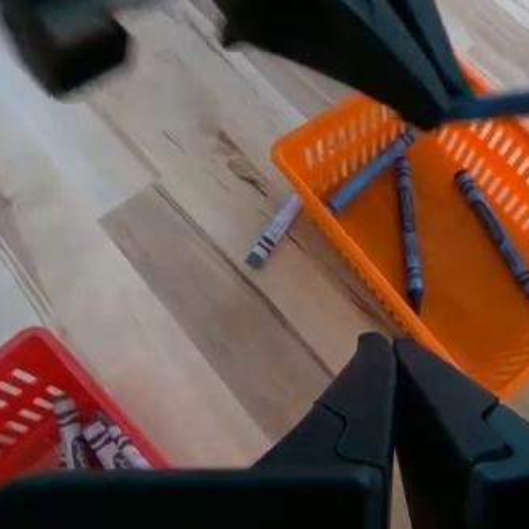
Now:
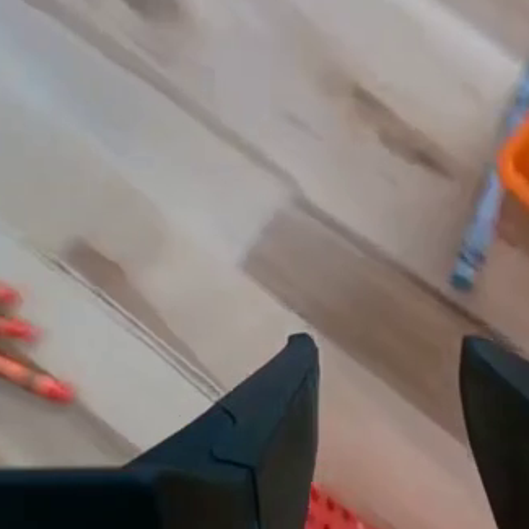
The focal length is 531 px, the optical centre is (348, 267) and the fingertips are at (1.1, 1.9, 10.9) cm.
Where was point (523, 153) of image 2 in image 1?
[292, 151]
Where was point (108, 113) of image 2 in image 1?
[45, 103]
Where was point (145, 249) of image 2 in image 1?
[34, 196]
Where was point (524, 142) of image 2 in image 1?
[293, 142]
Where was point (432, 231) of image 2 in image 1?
[244, 225]
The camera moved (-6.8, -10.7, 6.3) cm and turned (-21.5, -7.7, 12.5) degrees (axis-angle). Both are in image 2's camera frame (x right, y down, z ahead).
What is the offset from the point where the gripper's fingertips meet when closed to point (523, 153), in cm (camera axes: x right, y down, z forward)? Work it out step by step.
Same point in image 1: (292, 151)
Lens distortion: small
Without the rotation = (292, 151) rotated by (21.5, 7.7, -12.5) degrees = (309, -74)
Disparity in y = -74 − 153 = -227 px
Pixels from centre = -74 − 267 = -341 px
Depth = (focal length × move down − pixels from centre × move ahead) / disparity = (531 × (-10.7) − (-341) × 6.3) / (-227) = (-5681.7 − (-2148.3)) / (-227) = -3533.4 / (-227) = 15.6 cm
Right of the camera = (x − centre x) × depth / focal length = (523 − 348) × 15.6 / 531 = 5.1 cm
Down from the camera = (y − centre y) × depth / focal length = (153 − 267) × 15.6 / 531 = -3.3 cm
Offset = (right, down, depth) − fingertips = (5.1, -3.3, 15.6) − (1.1, 1.9, 10.9) = (4.0, -5.2, 4.7) cm
Between the fingers? no
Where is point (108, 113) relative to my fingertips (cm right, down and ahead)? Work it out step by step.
Same point in image 1: (45, 103)
Lens distortion: small
Without the rotation = (45, 103) rotated by (21.5, 7.7, -12.5) degrees = (36, -54)
Disparity in y = -54 − 113 = -167 px
Pixels from centre = -54 − 267 = -321 px
Depth = (focal length × move down − pixels from centre × move ahead) / disparity = (531 × (-10.7) − (-321) × 6.3) / (-167) = (-5681.7 − (-2022.3)) / (-167) = -3659.4 / (-167) = 21.9 cm
Right of the camera = (x − centre x) × depth / focal length = (108 − 348) × 21.9 / 531 = -9.9 cm
Down from the camera = (y − centre y) × depth / focal length = (113 − 267) × 21.9 / 531 = -6.4 cm
Offset = (right, down, depth) − fingertips = (-9.9, -6.4, 21.9) − (1.1, 1.9, 10.9) = (-11.0, -8.3, 11.0) cm
Between the fingers? no
